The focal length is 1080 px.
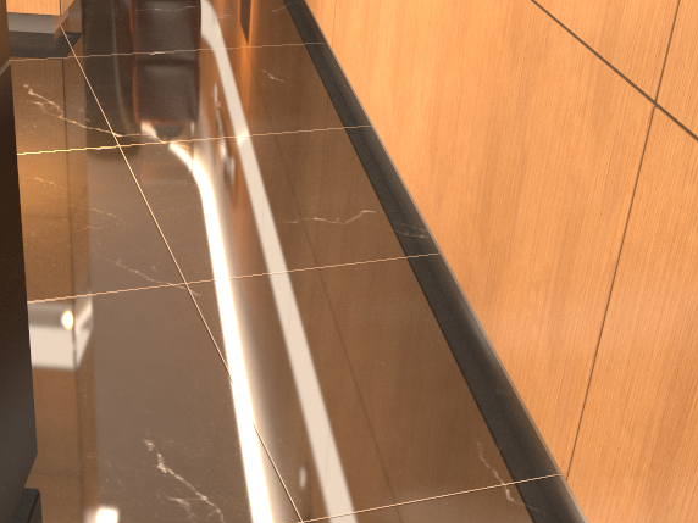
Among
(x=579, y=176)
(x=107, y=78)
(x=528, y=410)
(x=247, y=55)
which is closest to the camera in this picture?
(x=579, y=176)

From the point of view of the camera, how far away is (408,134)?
346 cm

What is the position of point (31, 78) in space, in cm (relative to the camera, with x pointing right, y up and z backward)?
(-131, 76, -437)

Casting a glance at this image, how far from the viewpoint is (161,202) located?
3.48 metres

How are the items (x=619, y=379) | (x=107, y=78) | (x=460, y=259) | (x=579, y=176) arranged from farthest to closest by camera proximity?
(x=107, y=78) > (x=460, y=259) > (x=579, y=176) > (x=619, y=379)

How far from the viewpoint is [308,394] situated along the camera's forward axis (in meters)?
2.64

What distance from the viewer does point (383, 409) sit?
2620 mm

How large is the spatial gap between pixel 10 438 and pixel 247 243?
136 cm

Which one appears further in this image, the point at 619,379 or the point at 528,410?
the point at 528,410

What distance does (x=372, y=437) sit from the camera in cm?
252

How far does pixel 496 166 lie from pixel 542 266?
0.37 metres

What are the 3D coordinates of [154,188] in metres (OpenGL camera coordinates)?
(-0.65, 0.24, -3.57)

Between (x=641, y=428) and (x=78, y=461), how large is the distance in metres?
1.18

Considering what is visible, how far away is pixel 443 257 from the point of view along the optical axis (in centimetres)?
330

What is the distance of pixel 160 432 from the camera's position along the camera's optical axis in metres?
2.46

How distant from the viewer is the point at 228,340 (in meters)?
2.81

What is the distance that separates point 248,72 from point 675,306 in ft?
10.1

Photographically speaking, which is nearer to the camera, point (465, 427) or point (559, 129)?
point (559, 129)

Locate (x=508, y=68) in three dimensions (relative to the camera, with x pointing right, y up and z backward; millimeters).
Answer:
(370, 451, -2572)

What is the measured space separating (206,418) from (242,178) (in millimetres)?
1339

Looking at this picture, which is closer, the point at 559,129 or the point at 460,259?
the point at 559,129

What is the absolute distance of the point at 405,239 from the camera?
339 centimetres

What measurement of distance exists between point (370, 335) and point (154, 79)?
2.04 metres
